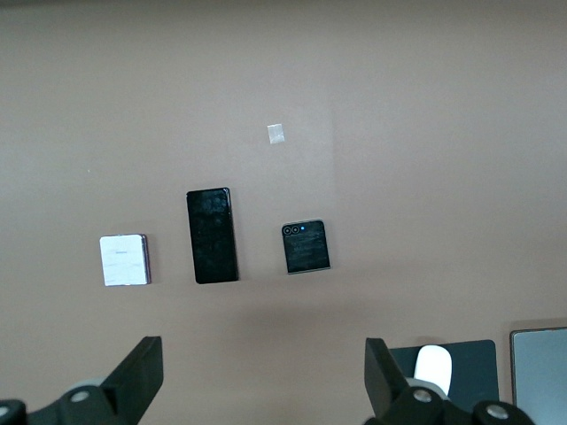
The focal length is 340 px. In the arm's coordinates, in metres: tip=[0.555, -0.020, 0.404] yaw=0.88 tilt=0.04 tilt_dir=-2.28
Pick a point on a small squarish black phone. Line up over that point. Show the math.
Small squarish black phone: at (304, 236)
Going straight down, the gripper lands at: (290, 232)
Error right in the image ≈ 0.022 m
Error up in the image ≈ -0.008 m
Image right, in the arm's axes = (cos(yaw), sin(yaw)) = (cos(0.88), sin(0.88)) = (0.637, 0.771)
Image up, in the arm's axes = (-sin(yaw), cos(yaw)) = (-0.771, 0.637)
Move = error right * image right + error up * image up = 0.022 * (0.637, 0.771) + (-0.008) * (-0.771, 0.637) = (0.020, 0.012) m
Target = tip + move = (0.555, -0.020) + (0.020, 0.012) = (0.575, -0.008) m
Length of the move = sqrt(0.020^2 + 0.012^2) = 0.023 m
Lined up before moving (within 0.02 m)? 0.023 >= 0.02, so no
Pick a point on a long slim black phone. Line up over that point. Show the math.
Long slim black phone: at (209, 210)
Going straight down, the gripper lands at: (290, 232)
Error right in the image ≈ -0.133 m
Error up in the image ≈ 0.039 m
Image right, in the arm's axes = (cos(yaw), sin(yaw)) = (cos(0.88), sin(0.88)) = (0.637, 0.771)
Image up, in the arm's axes = (-sin(yaw), cos(yaw)) = (-0.771, 0.637)
Move = error right * image right + error up * image up = -0.133 * (0.637, 0.771) + 0.039 * (-0.771, 0.637) = (-0.115, -0.078) m
Target = tip + move = (0.555, -0.020) + (-0.115, -0.078) = (0.440, -0.098) m
Length of the move = sqrt((-0.115)^2 + (-0.078)^2) = 0.139 m
Lined up before moving (within 0.02 m)? 0.139 >= 0.02, so no
